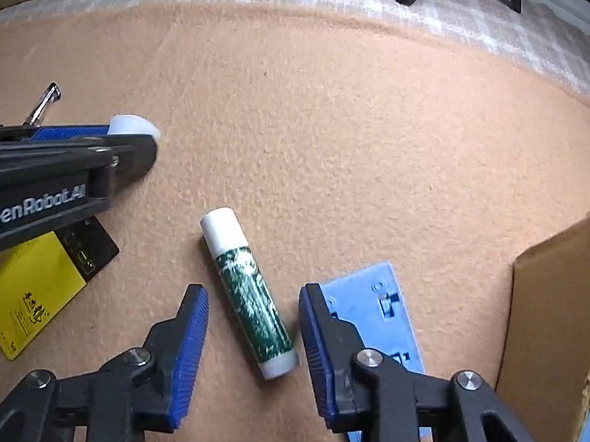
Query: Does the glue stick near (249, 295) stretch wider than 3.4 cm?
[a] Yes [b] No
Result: b
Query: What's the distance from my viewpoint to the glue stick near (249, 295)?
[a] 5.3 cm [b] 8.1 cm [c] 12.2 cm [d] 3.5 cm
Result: c
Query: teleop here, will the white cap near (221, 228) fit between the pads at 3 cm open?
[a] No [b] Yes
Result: b
